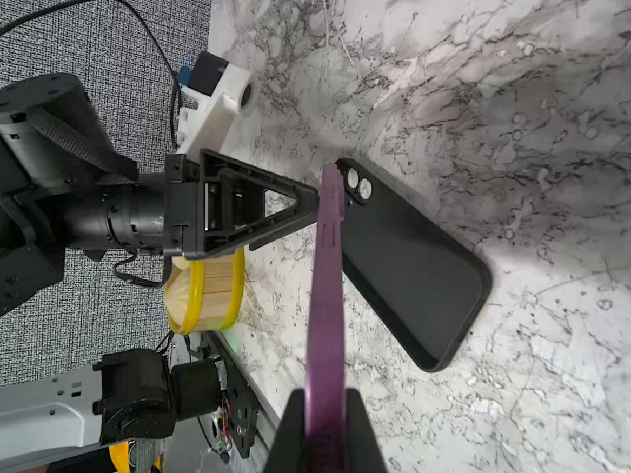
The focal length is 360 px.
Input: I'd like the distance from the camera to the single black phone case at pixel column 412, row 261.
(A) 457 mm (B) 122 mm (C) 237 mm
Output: C
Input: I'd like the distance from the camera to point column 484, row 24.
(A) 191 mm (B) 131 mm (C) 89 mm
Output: A
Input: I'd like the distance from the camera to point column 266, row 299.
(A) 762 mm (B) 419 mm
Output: B
